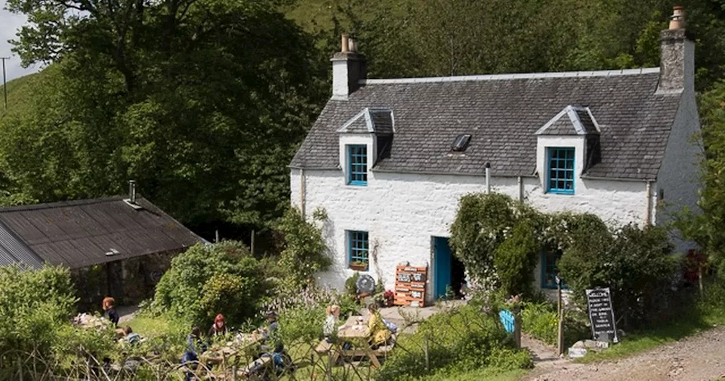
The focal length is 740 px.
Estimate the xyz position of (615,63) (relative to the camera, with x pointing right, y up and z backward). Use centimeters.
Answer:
(1214, 609, -3559)

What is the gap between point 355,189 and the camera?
24.1 m

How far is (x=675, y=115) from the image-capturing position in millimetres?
20016

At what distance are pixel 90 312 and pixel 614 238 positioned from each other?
15.7m

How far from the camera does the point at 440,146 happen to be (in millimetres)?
23188

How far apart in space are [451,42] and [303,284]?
61.7ft

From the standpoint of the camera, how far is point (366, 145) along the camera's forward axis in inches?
942

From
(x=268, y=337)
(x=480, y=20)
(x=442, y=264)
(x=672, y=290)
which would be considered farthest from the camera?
(x=480, y=20)

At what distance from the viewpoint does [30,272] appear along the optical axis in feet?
61.8

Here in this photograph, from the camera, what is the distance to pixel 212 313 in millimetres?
20828

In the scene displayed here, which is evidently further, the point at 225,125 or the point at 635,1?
the point at 635,1

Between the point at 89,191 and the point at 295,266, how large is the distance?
1246 cm

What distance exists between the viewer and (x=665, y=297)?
18719 millimetres

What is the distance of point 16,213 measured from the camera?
2398 centimetres

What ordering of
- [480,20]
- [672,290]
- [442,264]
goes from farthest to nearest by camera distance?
1. [480,20]
2. [442,264]
3. [672,290]

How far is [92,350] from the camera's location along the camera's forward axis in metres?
14.7

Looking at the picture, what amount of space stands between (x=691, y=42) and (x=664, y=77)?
120cm

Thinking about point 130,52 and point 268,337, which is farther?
point 130,52

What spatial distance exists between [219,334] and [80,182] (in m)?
17.7

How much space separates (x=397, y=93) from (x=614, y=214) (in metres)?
8.94

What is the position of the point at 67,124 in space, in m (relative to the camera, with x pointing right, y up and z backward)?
(-12.99, 2.90, -32.69)

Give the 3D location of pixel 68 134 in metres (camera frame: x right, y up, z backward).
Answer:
(-12.69, 2.41, -32.12)
